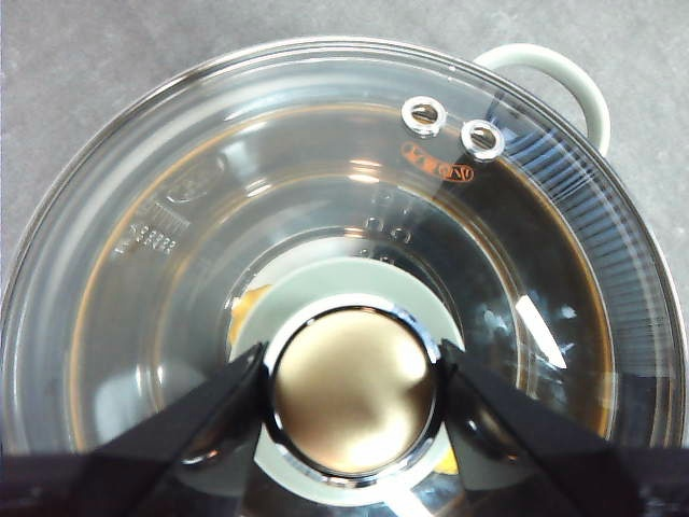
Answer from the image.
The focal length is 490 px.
nearer to lens (pixel (267, 317) / the knob at (353, 389)): The knob at (353, 389).
camera proximity pixel (148, 177) vs pixel (405, 475): Pixel (405, 475).
estimated depth of pixel (368, 311): 0.12 m.
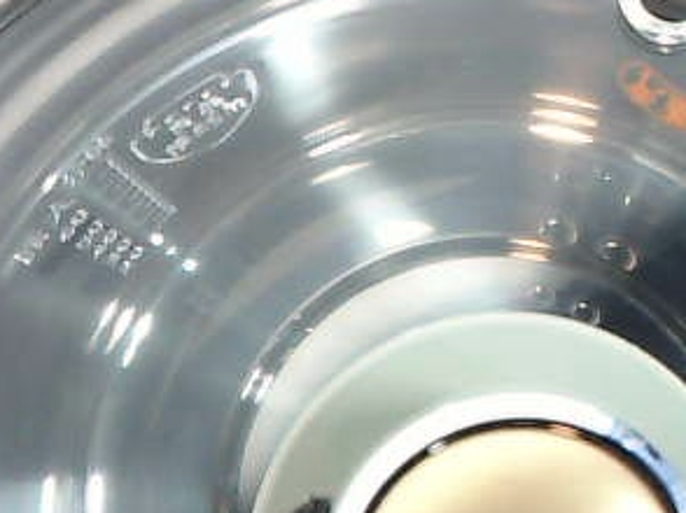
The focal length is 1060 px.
nearer to lens (pixel (549, 497) / pixel (299, 208)): Pixel (549, 497).
camera proximity pixel (647, 467) vs pixel (423, 29): Pixel (647, 467).
estimated depth of pixel (45, 253): 0.17 m.
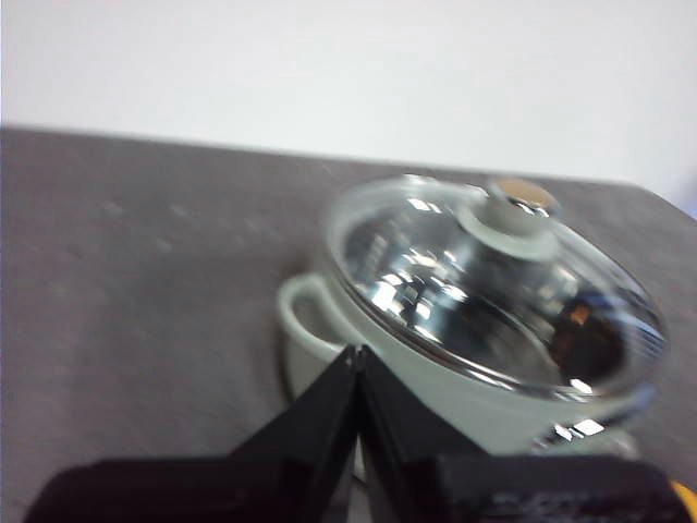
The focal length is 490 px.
nearer to lens (pixel (69, 335) / pixel (264, 136)): Pixel (69, 335).
camera proximity pixel (456, 98) vs pixel (347, 43): Pixel (347, 43).
estimated depth of pixel (172, 436): 0.33 m.
